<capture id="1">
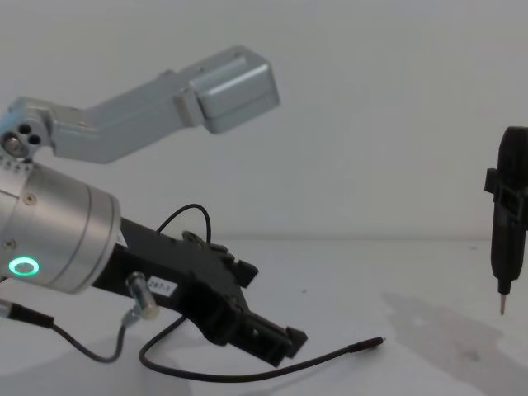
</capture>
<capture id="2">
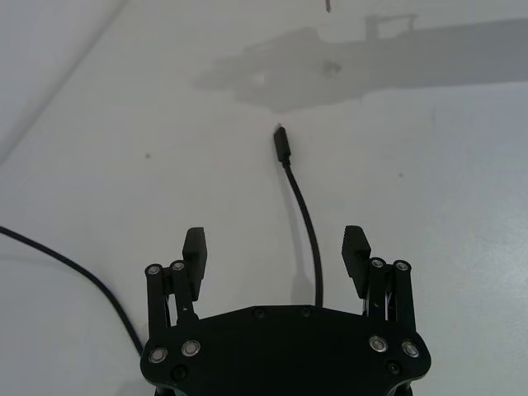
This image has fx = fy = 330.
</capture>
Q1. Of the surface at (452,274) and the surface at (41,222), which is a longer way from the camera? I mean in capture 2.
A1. surface at (41,222)

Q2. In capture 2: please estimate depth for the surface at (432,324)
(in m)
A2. 0.198

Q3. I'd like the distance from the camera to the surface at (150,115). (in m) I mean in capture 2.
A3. 0.337

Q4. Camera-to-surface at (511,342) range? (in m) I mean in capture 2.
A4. 0.184

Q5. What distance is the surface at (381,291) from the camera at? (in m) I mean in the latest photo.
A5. 0.136

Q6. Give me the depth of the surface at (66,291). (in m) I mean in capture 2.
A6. 0.292

